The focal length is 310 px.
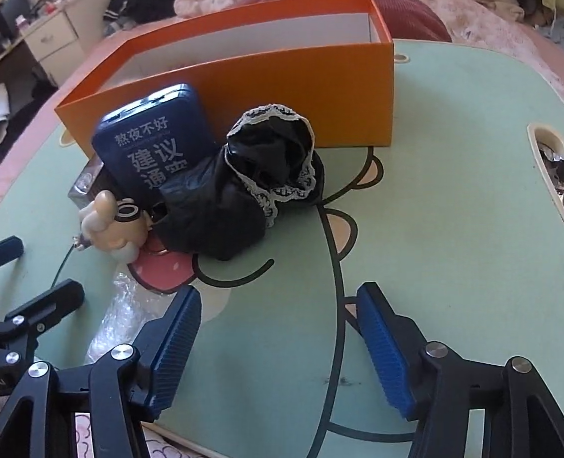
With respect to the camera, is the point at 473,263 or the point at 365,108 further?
the point at 365,108

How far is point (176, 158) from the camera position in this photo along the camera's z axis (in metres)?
0.155

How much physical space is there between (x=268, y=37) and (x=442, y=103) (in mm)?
155

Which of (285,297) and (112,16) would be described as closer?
(285,297)

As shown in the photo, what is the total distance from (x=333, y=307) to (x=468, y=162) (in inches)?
4.70

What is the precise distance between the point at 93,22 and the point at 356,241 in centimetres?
157.2

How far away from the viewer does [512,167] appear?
5.86 inches

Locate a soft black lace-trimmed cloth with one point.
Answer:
(249, 190)

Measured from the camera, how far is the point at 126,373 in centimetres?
6.8

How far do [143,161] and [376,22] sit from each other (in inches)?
6.72

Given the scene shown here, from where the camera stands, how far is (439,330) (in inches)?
4.41

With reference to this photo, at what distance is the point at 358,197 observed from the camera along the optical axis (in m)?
0.159

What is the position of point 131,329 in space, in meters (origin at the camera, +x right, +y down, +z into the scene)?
(-0.076, 0.052, 0.138)

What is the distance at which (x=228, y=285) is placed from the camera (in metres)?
0.144

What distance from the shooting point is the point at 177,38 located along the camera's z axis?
0.784 ft

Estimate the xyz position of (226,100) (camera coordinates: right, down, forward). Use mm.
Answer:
(-31, -71, 158)

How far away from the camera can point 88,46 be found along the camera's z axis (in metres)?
1.017

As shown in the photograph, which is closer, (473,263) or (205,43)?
(473,263)
